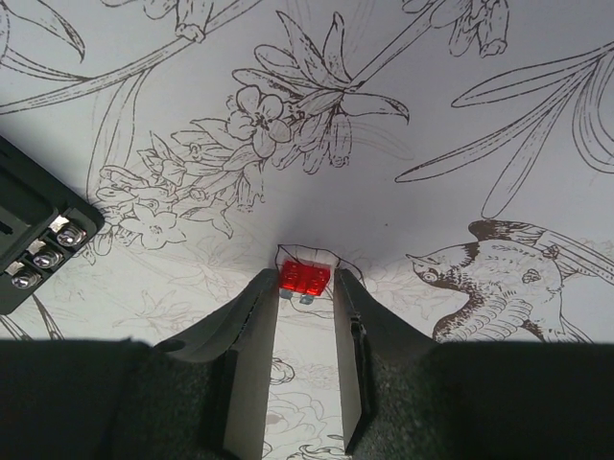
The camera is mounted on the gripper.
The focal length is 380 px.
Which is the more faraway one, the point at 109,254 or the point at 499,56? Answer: the point at 109,254
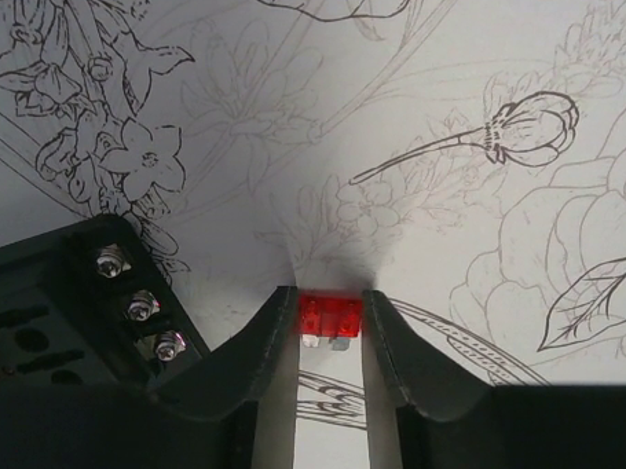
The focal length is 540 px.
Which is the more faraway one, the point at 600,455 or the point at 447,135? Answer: the point at 447,135
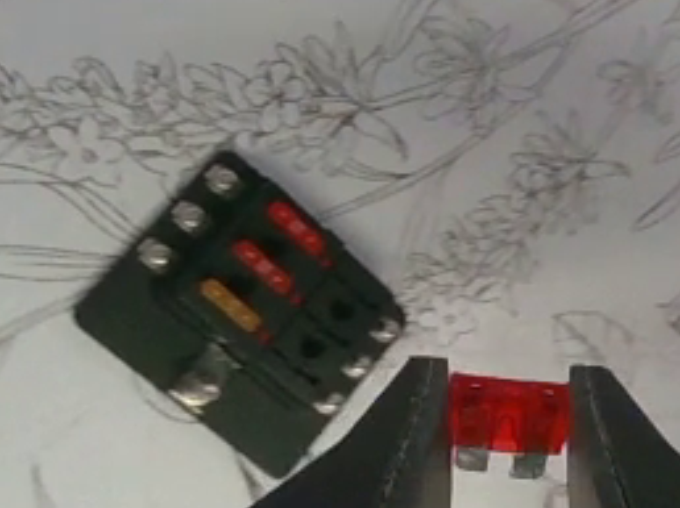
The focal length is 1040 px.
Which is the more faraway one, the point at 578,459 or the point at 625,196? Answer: the point at 625,196
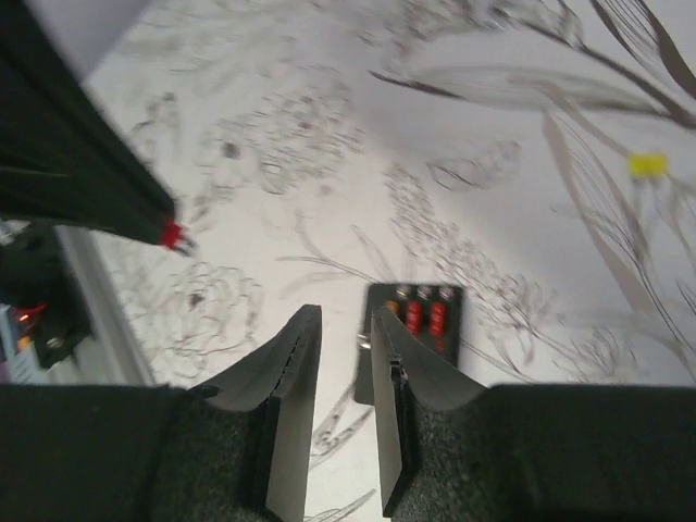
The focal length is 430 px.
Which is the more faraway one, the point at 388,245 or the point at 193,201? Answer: the point at 193,201
